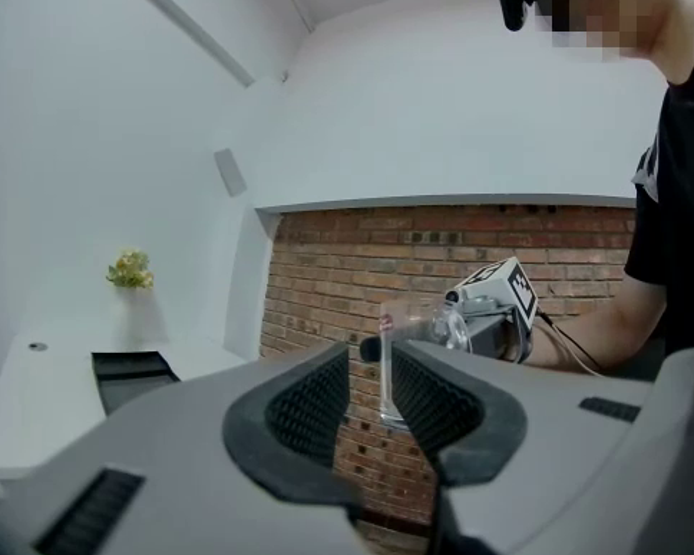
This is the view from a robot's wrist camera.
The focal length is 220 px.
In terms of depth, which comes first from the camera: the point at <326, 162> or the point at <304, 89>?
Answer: the point at <326, 162>
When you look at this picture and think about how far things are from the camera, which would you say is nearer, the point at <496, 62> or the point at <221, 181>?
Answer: the point at <496, 62>
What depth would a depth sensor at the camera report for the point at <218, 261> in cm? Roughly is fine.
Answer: about 98 centimetres
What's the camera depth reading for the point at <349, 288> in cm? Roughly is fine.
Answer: about 88 centimetres
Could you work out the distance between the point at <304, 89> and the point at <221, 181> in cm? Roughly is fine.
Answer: about 69 centimetres
